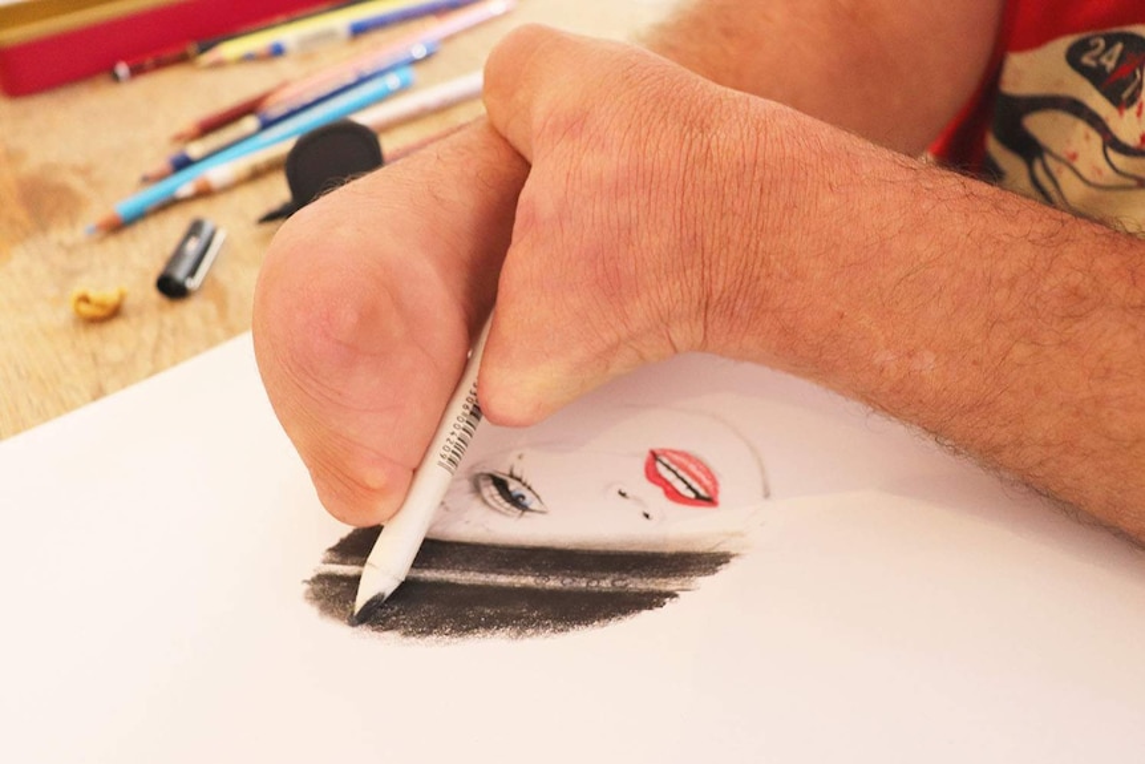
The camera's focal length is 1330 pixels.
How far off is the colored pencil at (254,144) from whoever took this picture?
Around 546 millimetres.
